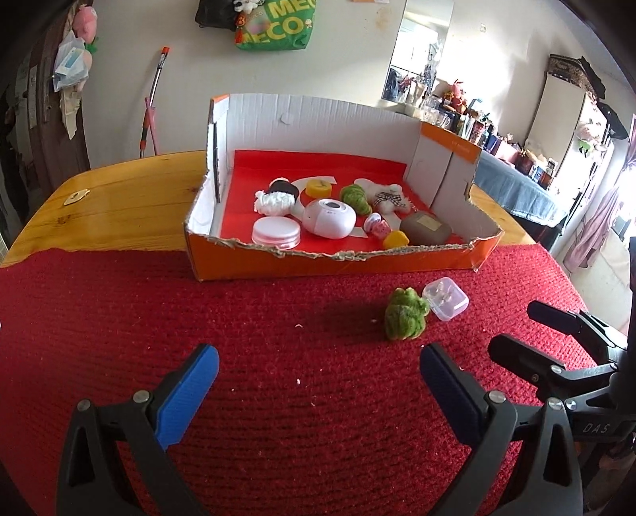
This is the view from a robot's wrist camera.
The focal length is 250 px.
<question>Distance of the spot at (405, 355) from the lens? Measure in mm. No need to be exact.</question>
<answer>151 mm</answer>
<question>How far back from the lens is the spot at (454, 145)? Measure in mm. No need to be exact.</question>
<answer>239 mm</answer>
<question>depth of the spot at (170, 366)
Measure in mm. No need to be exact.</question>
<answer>118 mm</answer>
